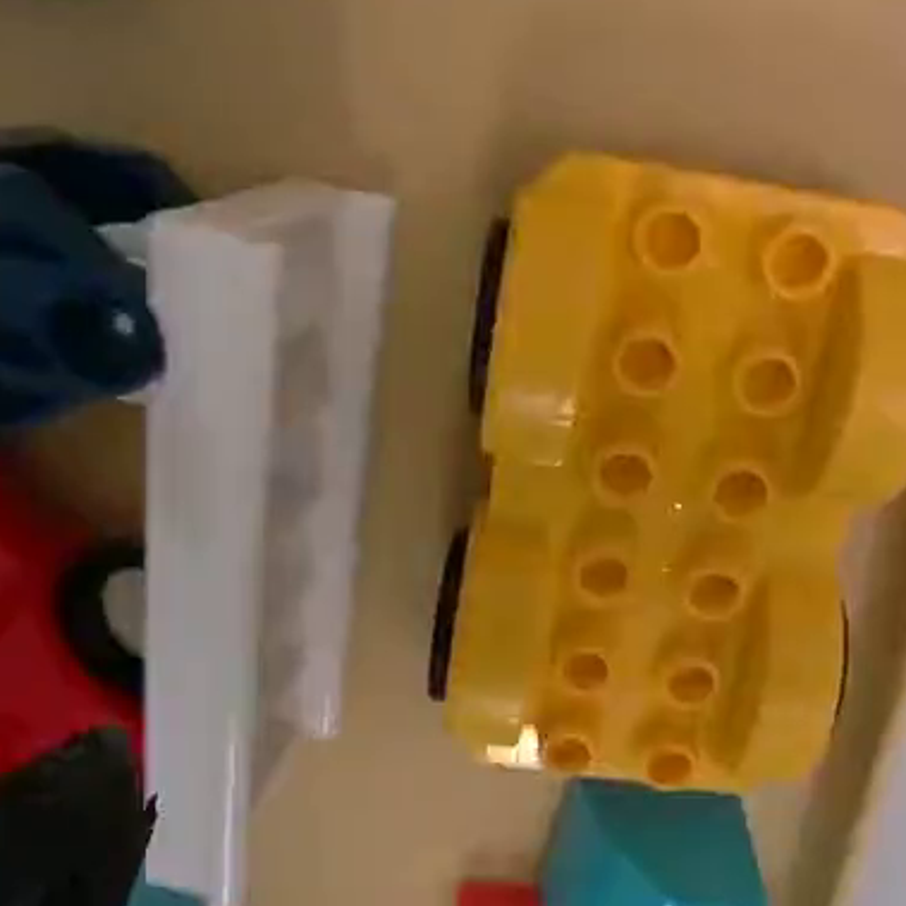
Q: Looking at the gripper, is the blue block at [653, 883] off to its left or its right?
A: Right
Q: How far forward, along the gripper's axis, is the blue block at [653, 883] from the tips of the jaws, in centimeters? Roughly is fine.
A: About 4 cm
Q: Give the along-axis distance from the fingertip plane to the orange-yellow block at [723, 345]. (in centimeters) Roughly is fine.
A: About 5 cm
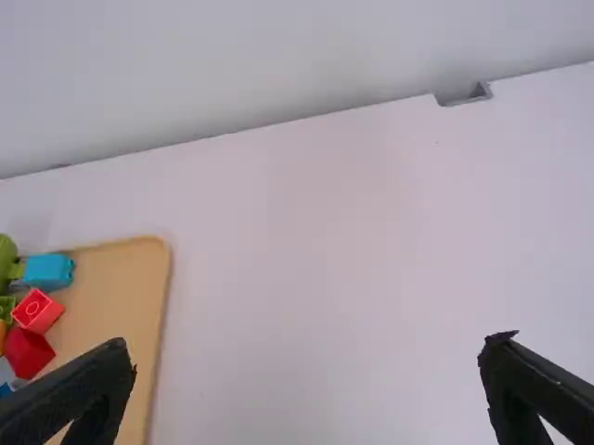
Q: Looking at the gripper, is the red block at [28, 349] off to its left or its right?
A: Left
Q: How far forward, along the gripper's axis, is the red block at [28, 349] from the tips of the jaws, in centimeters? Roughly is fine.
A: About 17 cm
